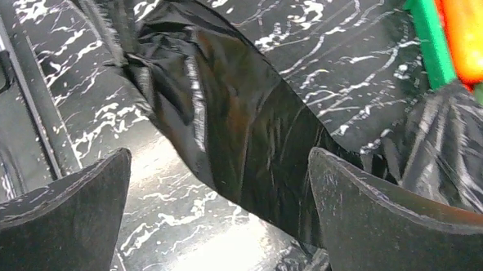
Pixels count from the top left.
> What lateral correction lines the TCP up with the green tray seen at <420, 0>?
Something like 214 mm right.
> pointing line of jaws within 40 mm of the trash bag seen at <184, 59>
(Y/N)
Y
> How far forward, along the gripper's axis, is the green tray from the tips of the jaws?
The green tray is 234 mm ahead.
> How far ahead of the fingertips is the trash bag seen at <184, 59>, measured along the gripper's pointing direction?
Something like 64 mm.
